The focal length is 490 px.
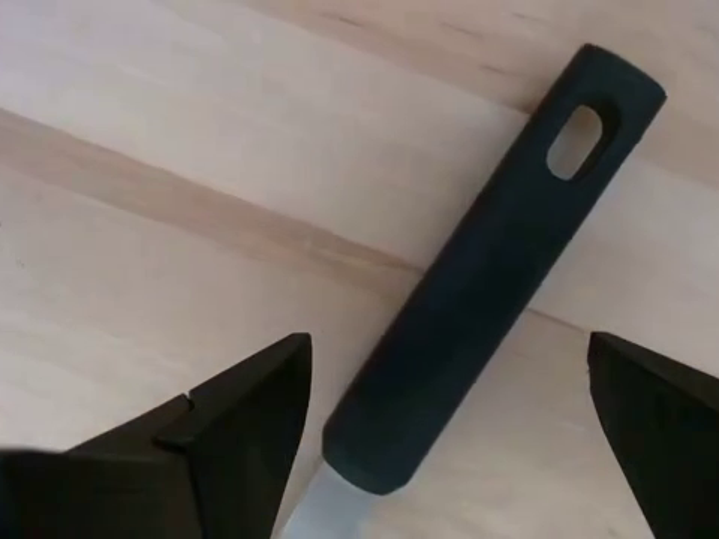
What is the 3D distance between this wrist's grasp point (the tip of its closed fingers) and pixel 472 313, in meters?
0.01

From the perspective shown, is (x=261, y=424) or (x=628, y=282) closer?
(x=261, y=424)

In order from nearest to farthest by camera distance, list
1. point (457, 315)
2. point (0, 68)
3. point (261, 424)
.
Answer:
point (261, 424)
point (457, 315)
point (0, 68)

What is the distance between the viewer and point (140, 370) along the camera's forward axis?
0.15 metres

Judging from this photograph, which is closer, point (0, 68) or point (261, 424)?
point (261, 424)

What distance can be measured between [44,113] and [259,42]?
6.1cm

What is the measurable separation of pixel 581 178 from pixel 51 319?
0.15 metres

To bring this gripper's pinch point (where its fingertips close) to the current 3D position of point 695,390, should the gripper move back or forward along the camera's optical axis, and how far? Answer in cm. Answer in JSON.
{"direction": "back", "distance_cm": 3.9}

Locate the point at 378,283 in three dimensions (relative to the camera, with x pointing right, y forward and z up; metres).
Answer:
(0.005, 0.131, -0.004)

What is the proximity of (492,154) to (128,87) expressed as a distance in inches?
3.76

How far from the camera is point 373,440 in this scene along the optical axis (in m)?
0.12

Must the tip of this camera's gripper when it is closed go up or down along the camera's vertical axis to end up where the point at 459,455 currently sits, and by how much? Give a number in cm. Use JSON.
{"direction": "down", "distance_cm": 3.4}

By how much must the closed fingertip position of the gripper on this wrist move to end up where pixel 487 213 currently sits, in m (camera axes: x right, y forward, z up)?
(0.009, 0.003, 0.033)

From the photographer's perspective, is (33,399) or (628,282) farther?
(33,399)

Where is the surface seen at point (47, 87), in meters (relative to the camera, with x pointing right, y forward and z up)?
(-0.081, 0.134, 0.047)

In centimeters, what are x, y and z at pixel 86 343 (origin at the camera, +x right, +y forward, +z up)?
(-7.8, 14.6, -2.1)

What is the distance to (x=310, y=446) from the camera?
14.3cm

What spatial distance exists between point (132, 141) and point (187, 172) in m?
0.02

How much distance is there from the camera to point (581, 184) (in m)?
0.10

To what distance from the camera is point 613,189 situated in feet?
0.39

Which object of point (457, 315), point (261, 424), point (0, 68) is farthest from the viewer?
point (0, 68)

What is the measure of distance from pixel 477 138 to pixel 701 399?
0.258 feet

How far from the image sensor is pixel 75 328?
146mm

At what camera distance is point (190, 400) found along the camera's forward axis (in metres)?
0.08

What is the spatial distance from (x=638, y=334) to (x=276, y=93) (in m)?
0.12

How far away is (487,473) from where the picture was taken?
0.448ft

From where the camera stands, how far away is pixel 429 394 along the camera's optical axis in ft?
0.39
